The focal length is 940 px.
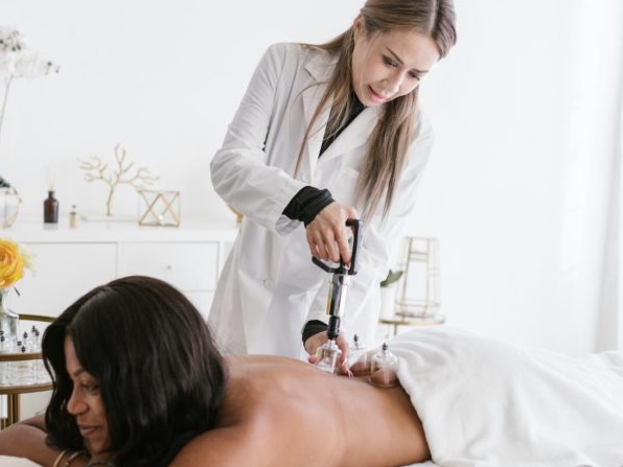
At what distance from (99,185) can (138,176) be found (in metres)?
0.14

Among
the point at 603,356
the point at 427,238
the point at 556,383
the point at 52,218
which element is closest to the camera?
the point at 556,383

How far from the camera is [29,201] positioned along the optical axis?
3222mm

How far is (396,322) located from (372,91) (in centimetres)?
183

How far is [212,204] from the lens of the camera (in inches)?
137

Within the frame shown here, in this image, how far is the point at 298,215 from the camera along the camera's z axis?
1674 millimetres

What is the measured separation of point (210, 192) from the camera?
348 centimetres

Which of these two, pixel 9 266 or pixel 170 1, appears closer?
pixel 9 266

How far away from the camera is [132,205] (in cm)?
337

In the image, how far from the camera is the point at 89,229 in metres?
3.03

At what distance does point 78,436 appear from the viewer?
141 centimetres

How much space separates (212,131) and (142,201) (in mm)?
366

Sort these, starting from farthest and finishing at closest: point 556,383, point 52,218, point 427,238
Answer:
point 427,238, point 52,218, point 556,383

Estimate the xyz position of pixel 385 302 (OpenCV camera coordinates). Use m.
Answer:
(0.29, 0.27, 3.67)

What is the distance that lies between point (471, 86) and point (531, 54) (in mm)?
320

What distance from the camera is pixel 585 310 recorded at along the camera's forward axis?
169 inches

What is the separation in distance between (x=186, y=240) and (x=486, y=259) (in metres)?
1.53

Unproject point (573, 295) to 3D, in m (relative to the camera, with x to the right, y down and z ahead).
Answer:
(1.20, 0.28, 4.26)

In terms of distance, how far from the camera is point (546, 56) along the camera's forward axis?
4.08 metres

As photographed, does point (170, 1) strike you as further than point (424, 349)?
Yes

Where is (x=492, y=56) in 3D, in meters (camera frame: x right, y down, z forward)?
(0.77, -0.75, 3.98)

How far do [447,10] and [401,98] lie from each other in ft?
0.79
